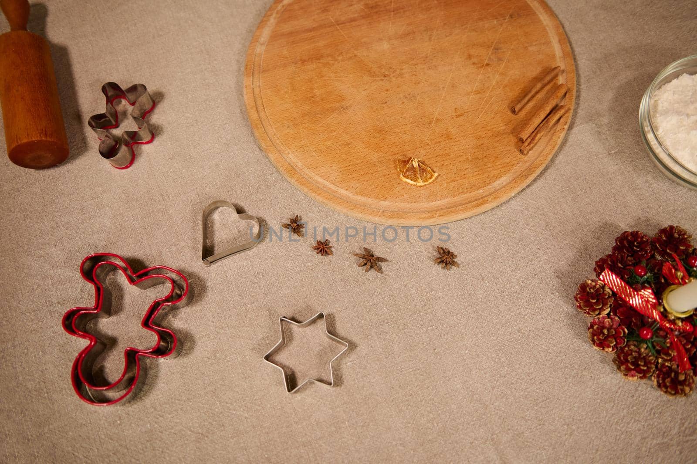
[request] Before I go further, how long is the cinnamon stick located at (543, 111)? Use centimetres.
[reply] about 7.5 centimeters
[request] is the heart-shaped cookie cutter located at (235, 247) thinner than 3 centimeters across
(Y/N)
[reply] N
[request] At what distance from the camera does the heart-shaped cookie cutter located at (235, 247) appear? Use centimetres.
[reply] about 54.8 centimeters
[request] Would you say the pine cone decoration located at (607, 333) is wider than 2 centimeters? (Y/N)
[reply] Y
